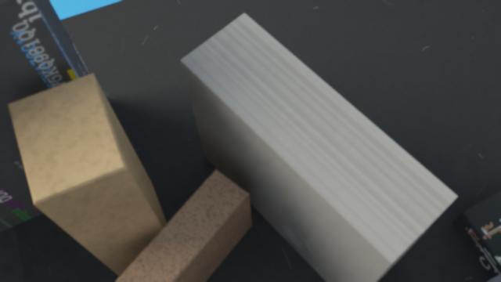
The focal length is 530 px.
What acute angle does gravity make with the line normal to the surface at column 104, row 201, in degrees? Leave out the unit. 90
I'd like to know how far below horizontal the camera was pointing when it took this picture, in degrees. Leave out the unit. 64
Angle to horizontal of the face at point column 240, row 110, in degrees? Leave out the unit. 0
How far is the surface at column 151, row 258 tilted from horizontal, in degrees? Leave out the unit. 0
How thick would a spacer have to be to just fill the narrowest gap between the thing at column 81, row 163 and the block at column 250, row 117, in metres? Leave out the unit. 0.03
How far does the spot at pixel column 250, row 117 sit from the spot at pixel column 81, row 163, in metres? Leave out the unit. 0.07
